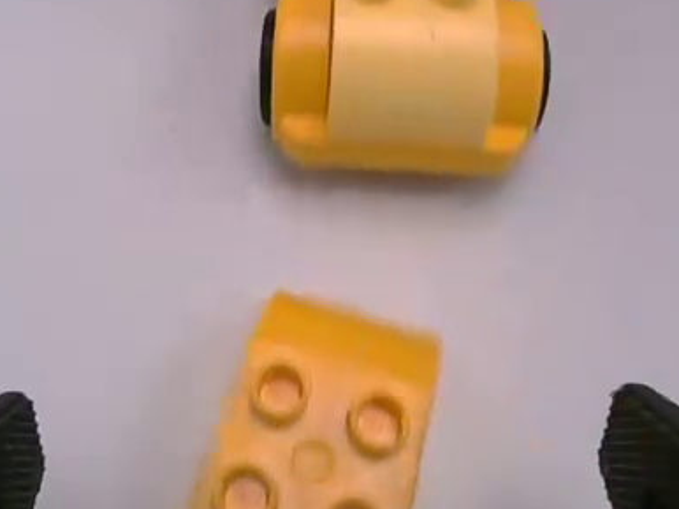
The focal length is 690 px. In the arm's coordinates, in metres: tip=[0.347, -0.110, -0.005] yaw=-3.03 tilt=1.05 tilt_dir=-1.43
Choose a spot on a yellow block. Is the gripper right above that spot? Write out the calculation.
Yellow block: at (301, 497)
Where the gripper would land: (326, 447)
Gap right in the image ≈ -0.004 m
Gap up in the image ≈ -0.007 m
Image right, in the arm's axes = (cos(yaw), sin(yaw)) = (cos(-3.03), sin(-3.03)) = (-0.994, -0.111)
Image up, in the arm's axes = (-sin(yaw), cos(yaw)) = (0.111, -0.994)
Move = gap right × image right + gap up × image up = -0.004 × (-0.994, -0.111) + (-0.007) × (0.111, -0.994) = (0.003, 0.007) m
Goal = tip + move = (0.347, -0.110) + (0.003, 0.007) = (0.350, -0.103) m
Length of the move = √(0.003² + 0.007²) = 0.008 m
Lined up (within 0.02 m)? 0.008 < 0.02, so yes
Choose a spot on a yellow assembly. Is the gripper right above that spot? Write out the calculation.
Yellow assembly: at (403, 64)
Where the gripper would land: (326, 447)
Gap right in the image ≈ 0.016 m
Gap up in the image ≈ 0.069 m
Image right, in the arm's axes = (cos(yaw), sin(yaw)) = (cos(-3.03), sin(-3.03)) = (-0.994, -0.111)
Image up, in the arm's axes = (-sin(yaw), cos(yaw)) = (0.111, -0.994)
Move = gap right × image right + gap up × image up = 0.016 × (-0.994, -0.111) + 0.069 × (0.111, -0.994) = (-0.008, -0.070) m
Goal = tip + move = (0.347, -0.110) + (-0.008, -0.070) = (0.339, -0.180) m
Length of the move = √((-0.008)² + (-0.070)²) = 0.070 m
Lined up (within 0.02 m)? 0.070 ≥ 0.02, so no
